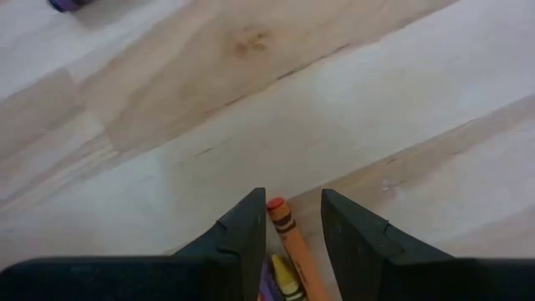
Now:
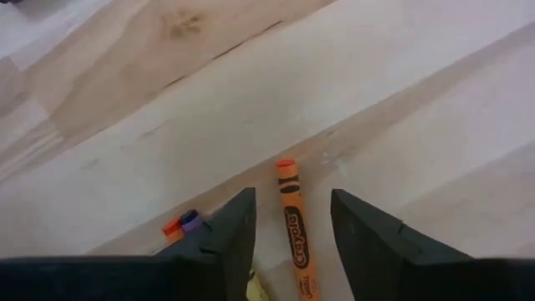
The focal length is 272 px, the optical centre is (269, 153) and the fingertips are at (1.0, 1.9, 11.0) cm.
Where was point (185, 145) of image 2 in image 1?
[241, 165]
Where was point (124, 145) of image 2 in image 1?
[178, 162]
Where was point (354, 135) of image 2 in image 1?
[417, 163]
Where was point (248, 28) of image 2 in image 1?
[317, 48]
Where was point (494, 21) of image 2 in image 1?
out of view
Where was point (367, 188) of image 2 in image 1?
[423, 216]
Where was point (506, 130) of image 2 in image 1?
out of view
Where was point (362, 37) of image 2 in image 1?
[436, 63]
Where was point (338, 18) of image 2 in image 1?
[412, 43]
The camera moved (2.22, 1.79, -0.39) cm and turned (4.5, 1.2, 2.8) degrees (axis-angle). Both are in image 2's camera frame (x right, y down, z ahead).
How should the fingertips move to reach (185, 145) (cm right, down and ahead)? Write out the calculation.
Same point in image 1: (241, 165)
Lens distortion: small
Corrected for the turn = (241, 165) rotated by (-4.5, -1.2, -2.8) degrees = (236, 188)
Disparity in x = 236 - 185 = 51 px
Pixels from centre = 236 - 269 = -33 px
Depth = (focal length · move right - pixels from centre · move ahead) / disparity = (272 · 2.22 - (-33) · (-0.39)) / 51 = (603.84 - 12.87) / 51 = 590.97 / 51 = 11.6 cm
Right of the camera = (x - centre x) · depth / focal length = (185 - 269) · 11.6 / 272 = -3.6 cm
Down from the camera = (y - centre y) · depth / focal length = (145 - 153) · 11.6 / 272 = -0.3 cm
From the fingertips = (right, down, depth) - fingertips = (-3.6, -0.3, 11.6) - (1.0, 1.9, 11.0) = (-4.6, -2.2, 0.6) cm
Would the fingertips close on that exact spot? no
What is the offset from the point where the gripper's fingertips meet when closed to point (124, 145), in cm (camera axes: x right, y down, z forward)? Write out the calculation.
Same point in image 1: (178, 162)
Lens distortion: small
Corrected for the turn = (178, 162) rotated by (-4.5, -1.2, -2.8) degrees = (172, 188)
Disparity in x = 172 - 124 = 48 px
Pixels from centre = 172 - 269 = -97 px
Depth = (focal length · move right - pixels from centre · move ahead) / disparity = (272 · 2.22 - (-97) · (-0.39)) / 48 = (603.84 - 37.83) / 48 = 566.01 / 48 = 11.8 cm
Right of the camera = (x - centre x) · depth / focal length = (124 - 269) · 11.8 / 272 = -6.3 cm
Down from the camera = (y - centre y) · depth / focal length = (145 - 153) · 11.8 / 272 = -0.3 cm
From the fingertips = (right, down, depth) - fingertips = (-6.3, -0.3, 11.8) - (1.0, 1.9, 11.0) = (-7.3, -2.2, 0.8) cm
Would the fingertips close on that exact spot? no
